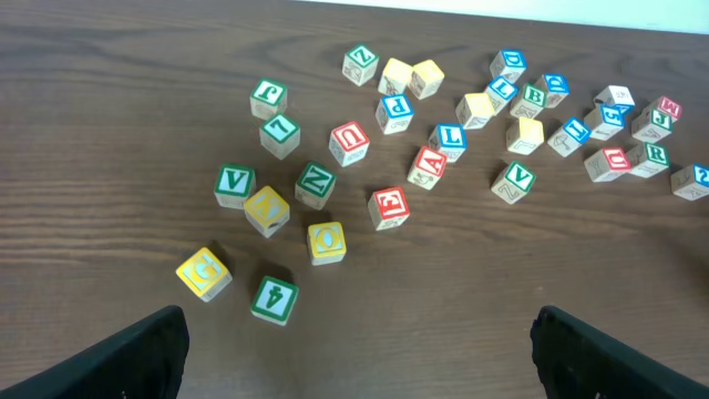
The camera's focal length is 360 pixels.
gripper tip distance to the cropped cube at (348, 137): 29.0 cm
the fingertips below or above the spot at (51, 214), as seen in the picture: below
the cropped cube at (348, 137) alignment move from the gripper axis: left 0.9 cm, down 3.3 cm
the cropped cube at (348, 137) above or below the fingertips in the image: above
